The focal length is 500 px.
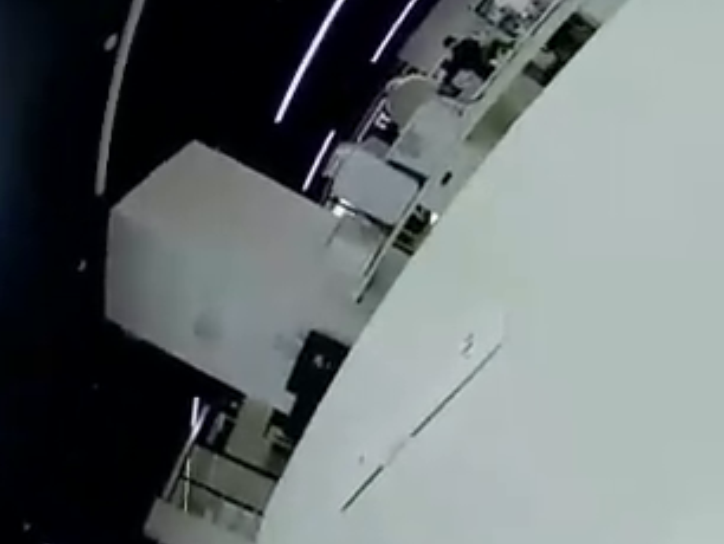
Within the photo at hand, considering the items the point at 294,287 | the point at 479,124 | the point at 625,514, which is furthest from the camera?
the point at 294,287

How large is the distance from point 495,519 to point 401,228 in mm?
2329

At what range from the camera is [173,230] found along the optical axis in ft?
9.954

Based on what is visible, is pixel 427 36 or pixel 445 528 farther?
pixel 427 36

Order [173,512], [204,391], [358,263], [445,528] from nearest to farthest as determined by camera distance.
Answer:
[445,528], [358,263], [204,391], [173,512]

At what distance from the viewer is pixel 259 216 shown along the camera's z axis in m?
3.368

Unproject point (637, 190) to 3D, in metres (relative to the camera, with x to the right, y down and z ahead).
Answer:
(0.137, -0.049, 0.230)

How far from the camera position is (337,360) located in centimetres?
281.5

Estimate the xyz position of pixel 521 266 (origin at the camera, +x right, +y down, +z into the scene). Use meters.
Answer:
(0.111, -0.005, 0.341)

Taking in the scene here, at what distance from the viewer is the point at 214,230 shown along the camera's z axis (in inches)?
123.97

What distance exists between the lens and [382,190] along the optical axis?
2.449 meters

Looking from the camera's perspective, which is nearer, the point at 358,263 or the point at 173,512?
the point at 358,263

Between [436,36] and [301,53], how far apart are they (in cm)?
178.3

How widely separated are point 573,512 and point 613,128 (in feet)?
0.954

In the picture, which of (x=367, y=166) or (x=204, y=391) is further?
(x=204, y=391)

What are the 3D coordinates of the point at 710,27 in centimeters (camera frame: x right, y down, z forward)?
(21.9, -19.7, 26.7)

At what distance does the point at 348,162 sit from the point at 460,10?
4.057 metres

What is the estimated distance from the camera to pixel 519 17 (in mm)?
4904

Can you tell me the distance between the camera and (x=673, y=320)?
0.145 meters

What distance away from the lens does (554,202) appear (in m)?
0.355

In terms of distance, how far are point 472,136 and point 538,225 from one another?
193.2 cm

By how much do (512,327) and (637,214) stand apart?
10.7 cm

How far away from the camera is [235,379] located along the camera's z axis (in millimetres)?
3356
